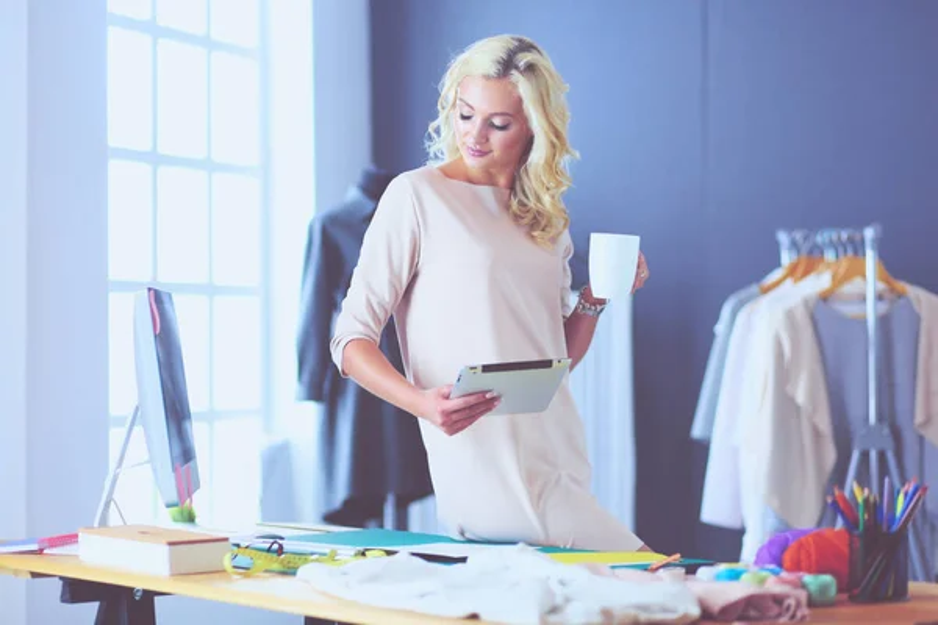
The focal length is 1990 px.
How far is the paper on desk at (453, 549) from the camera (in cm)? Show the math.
Edges: (382, 548), (515, 548)
Real span ≈ 23.4 cm
Span in the image = 515 - 382 = 133 px
Depth = focal length × real span / span in the image = 1990 × 23.4 / 133 = 350.1 cm
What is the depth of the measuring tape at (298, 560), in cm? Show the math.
Edges: (226, 555), (388, 555)
Real span ≈ 27.3 cm
Span in the image = 388 - 226 = 162 px
Depth = focal length × real span / span in the image = 1990 × 27.3 / 162 = 335.4 cm
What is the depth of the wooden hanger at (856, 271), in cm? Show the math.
Edges: (820, 294), (906, 289)
Real span ≈ 23.8 cm
Span in the image = √((906 - 820)² + (294 - 289)²) = 86 px
Depth = focal length × real span / span in the image = 1990 × 23.8 / 86 = 550.7 cm
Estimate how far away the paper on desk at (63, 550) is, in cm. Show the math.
Edges: (43, 551), (78, 549)
Real span ≈ 6.7 cm
Span in the image = √((78 - 43)² + (551 - 549)²) = 35 px
Depth = focal length × real span / span in the image = 1990 × 6.7 / 35 = 380.9 cm
